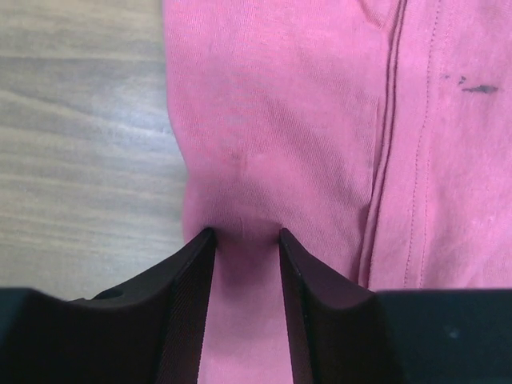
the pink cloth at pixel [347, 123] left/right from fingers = Right 4.5 centimetres.
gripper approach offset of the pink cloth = 3.0 centimetres.
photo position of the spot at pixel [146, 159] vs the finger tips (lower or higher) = Higher.
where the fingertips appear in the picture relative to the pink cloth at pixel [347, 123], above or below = Below.
